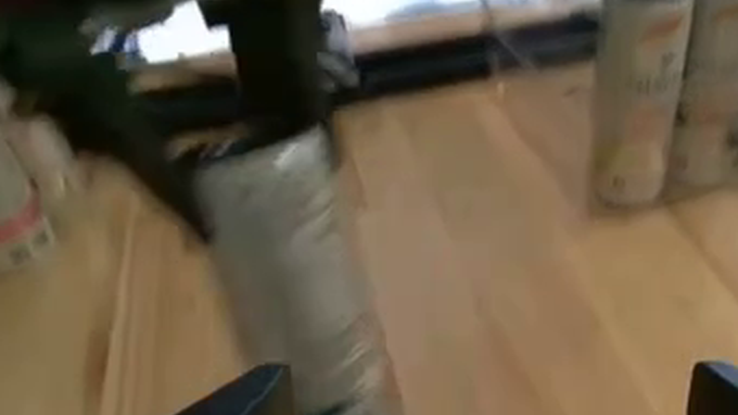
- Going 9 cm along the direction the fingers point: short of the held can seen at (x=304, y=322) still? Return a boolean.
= true
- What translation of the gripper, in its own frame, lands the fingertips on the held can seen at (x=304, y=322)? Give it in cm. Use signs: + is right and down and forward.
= -6.3, 6.2, 16.0
